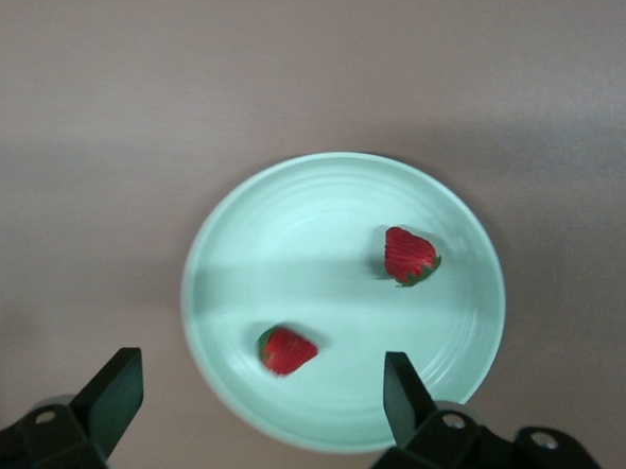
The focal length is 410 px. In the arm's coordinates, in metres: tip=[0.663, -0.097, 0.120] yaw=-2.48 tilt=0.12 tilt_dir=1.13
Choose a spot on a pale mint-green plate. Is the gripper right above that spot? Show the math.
Pale mint-green plate: at (288, 252)
Where the gripper would land: (292, 287)
Error right in the picture ≈ -0.002 m
Error up in the picture ≈ 0.025 m
Picture right, in the arm's axes = (cos(yaw), sin(yaw)) = (cos(-2.48), sin(-2.48)) = (-0.789, -0.614)
Picture up, in the arm's axes = (-sin(yaw), cos(yaw)) = (0.614, -0.789)
Move = error right × picture right + error up × picture up = -0.002 × (-0.789, -0.614) + 0.025 × (0.614, -0.789) = (0.017, -0.018) m
New position = tip + move = (0.663, -0.097) + (0.017, -0.018) = (0.680, -0.115) m
Distance to move = √(0.017² + (-0.018)²) = 0.025 m
Lined up (within 0.02 m)? 0.025 ≥ 0.02, so no
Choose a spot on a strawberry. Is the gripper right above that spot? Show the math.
Strawberry: at (412, 259)
Where the gripper would land: (292, 287)
Error right in the picture ≈ 0.074 m
Error up in the picture ≈ 0.026 m
Picture right, in the arm's axes = (cos(yaw), sin(yaw)) = (cos(-2.48), sin(-2.48)) = (-0.789, -0.614)
Picture up, in the arm's axes = (-sin(yaw), cos(yaw)) = (0.614, -0.789)
Move = error right × picture right + error up × picture up = 0.074 × (-0.789, -0.614) + 0.026 × (0.614, -0.789) = (-0.042, -0.066) m
New position = tip + move = (0.663, -0.097) + (-0.042, -0.066) = (0.621, -0.163) m
Distance to move = √((-0.042)² + (-0.066)²) = 0.078 m
Lined up (within 0.02 m)? 0.078 ≥ 0.02, so no
